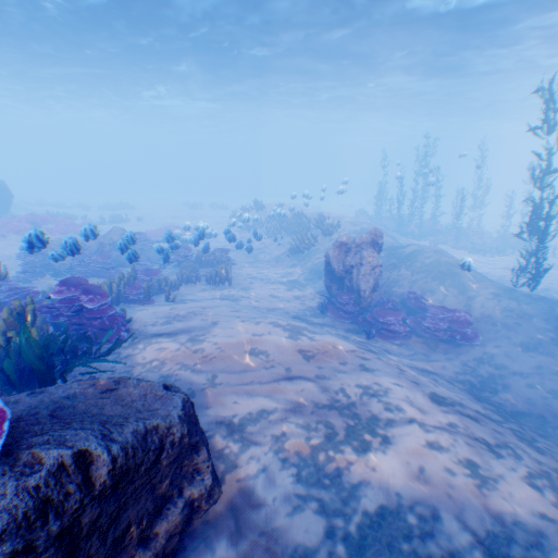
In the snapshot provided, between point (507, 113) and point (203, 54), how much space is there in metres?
40.4

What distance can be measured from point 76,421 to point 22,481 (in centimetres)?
80

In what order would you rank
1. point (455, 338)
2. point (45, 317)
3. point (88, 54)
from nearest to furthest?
point (45, 317), point (455, 338), point (88, 54)

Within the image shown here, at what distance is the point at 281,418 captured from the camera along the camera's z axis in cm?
467

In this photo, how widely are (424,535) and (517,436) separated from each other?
2973 mm

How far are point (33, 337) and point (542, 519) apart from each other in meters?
6.12

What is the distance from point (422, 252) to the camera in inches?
542

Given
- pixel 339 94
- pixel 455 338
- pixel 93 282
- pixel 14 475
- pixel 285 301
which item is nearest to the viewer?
pixel 14 475

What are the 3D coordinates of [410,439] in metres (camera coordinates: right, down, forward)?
(1.60, 1.97, 4.48)

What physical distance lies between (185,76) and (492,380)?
3196cm

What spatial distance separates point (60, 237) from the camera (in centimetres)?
2015

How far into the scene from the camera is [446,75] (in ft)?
92.8

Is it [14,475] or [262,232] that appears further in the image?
[262,232]

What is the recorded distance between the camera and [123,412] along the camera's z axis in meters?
3.02

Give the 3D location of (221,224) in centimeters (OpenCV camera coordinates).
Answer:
(-496, -467, 2912)

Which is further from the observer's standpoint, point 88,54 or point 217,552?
point 88,54

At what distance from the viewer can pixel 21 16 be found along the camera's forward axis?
58.6ft

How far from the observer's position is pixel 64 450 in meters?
2.14

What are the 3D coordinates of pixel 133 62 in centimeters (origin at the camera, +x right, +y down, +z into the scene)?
(-1135, -1682, 2565)

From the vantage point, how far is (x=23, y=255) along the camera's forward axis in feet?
52.3

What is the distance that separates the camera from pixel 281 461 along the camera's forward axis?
4.03 metres

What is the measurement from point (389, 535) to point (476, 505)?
1.03 metres

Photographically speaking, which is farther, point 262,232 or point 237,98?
point 237,98
